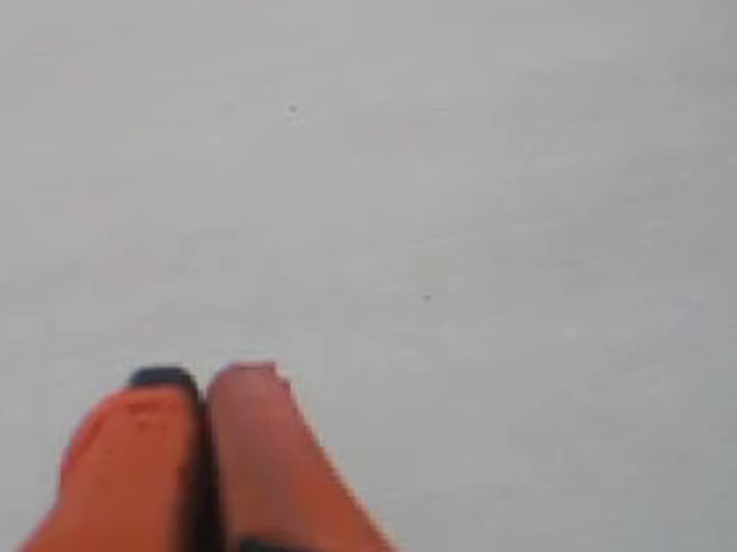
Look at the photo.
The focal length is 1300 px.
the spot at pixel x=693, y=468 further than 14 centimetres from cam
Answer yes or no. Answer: yes
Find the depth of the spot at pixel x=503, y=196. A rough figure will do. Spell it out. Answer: forty-two centimetres
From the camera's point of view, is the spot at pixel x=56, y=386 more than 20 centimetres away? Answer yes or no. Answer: yes
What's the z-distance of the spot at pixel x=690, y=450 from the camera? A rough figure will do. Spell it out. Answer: thirty-four centimetres
